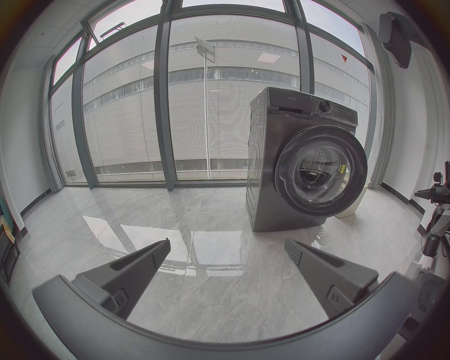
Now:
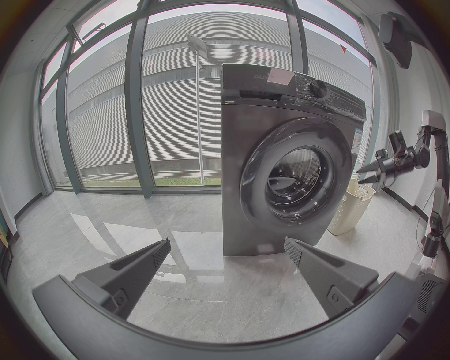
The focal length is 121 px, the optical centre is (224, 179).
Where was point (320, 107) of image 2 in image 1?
[326, 118]
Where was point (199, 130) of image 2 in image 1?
[222, 130]
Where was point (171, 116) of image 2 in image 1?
[197, 116]
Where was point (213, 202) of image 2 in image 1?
[234, 193]
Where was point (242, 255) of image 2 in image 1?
[267, 231]
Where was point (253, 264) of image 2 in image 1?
[276, 238]
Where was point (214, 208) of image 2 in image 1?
[236, 197]
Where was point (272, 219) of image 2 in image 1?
[293, 196]
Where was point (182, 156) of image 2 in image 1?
[205, 152]
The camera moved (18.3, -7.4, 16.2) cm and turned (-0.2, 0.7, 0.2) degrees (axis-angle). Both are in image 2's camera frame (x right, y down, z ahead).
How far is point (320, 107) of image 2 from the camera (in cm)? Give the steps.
In image 1: (326, 118)
Lens distortion: too large to triangulate
Depth ≈ 28.1 cm
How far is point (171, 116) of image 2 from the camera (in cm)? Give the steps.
In image 1: (197, 116)
Lens distortion: too large to triangulate
Depth ≈ 96.6 cm
